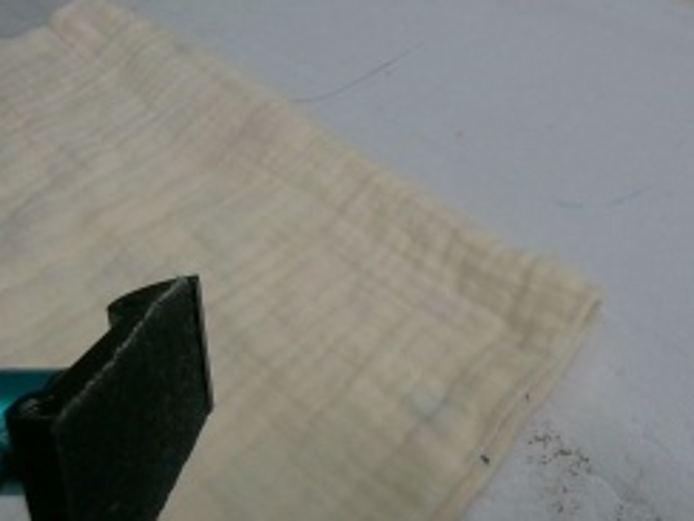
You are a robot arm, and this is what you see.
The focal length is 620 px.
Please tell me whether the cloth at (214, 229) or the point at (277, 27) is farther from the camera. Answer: the point at (277, 27)
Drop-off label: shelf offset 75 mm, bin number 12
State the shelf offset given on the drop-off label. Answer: The shelf offset is 75 mm.
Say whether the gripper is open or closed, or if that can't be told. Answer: Can't tell; only one finger is visible
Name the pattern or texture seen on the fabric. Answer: Faint, wrinkled woven lines
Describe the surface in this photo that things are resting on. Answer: It is a flat, pale grey or white surface with a few scuffs and dark specks.
